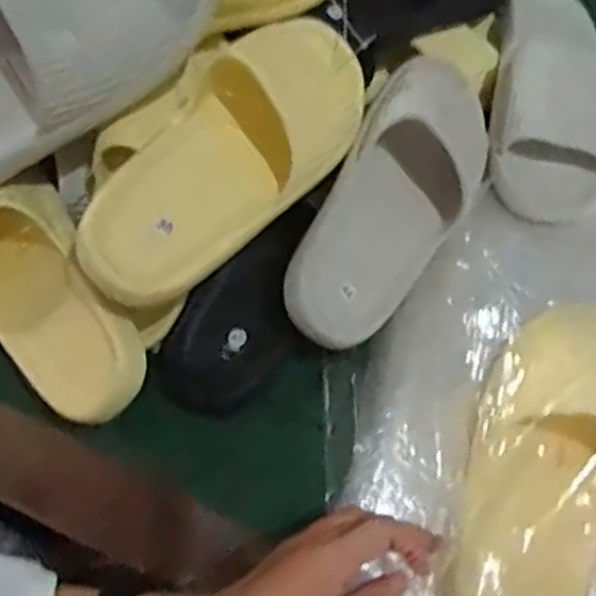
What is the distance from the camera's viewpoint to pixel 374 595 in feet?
1.27

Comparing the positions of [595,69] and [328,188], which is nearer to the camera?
[328,188]

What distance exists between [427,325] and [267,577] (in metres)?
0.21

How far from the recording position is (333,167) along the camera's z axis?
523 mm

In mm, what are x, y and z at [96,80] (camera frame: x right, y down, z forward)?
(-127, -138, 462)

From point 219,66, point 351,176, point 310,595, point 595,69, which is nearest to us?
point 310,595

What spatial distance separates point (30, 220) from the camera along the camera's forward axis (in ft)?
1.64

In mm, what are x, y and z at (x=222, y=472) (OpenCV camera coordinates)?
(-57, 133, 550)

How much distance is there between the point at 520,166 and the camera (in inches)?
22.62

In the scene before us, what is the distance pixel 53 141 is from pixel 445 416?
31.8 cm

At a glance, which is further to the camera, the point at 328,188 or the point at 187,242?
the point at 328,188

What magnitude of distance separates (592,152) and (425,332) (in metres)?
0.21

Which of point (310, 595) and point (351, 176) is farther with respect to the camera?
point (351, 176)

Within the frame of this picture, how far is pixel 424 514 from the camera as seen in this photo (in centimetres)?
46.2

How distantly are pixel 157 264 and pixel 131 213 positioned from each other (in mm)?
37

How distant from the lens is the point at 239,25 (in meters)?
0.52

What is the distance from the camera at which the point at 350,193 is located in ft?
1.71

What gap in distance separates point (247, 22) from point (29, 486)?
371 mm

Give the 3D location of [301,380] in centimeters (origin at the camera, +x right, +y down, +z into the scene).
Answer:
(0.3, 6.3, 55.1)

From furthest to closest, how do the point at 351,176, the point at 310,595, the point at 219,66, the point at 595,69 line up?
the point at 595,69, the point at 351,176, the point at 219,66, the point at 310,595

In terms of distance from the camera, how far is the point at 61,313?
52.1 centimetres

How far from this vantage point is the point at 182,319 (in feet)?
1.82

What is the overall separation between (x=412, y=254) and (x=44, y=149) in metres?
0.27
